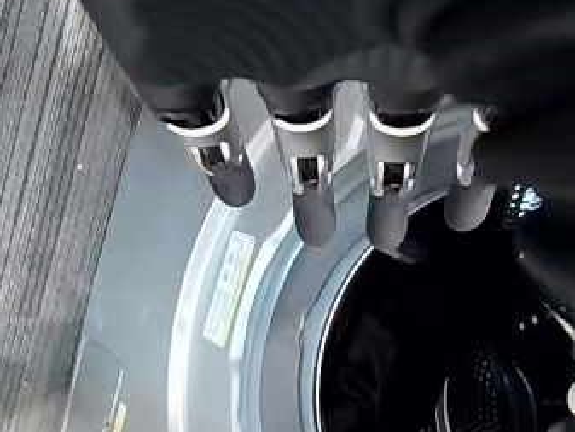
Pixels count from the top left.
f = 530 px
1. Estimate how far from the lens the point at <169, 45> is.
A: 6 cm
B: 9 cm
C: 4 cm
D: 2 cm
B: 9 cm
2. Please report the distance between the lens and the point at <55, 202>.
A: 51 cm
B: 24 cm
A: 51 cm
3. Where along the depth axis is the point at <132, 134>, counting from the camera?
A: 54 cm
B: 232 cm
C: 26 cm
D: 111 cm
A: 54 cm
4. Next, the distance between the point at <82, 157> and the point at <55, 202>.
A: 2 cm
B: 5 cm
B: 5 cm
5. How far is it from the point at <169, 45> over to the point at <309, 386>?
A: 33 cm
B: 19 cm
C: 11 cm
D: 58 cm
A: 33 cm
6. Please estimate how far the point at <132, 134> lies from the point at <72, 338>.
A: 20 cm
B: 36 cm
A: 20 cm
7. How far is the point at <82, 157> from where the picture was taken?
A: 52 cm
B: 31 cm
A: 52 cm
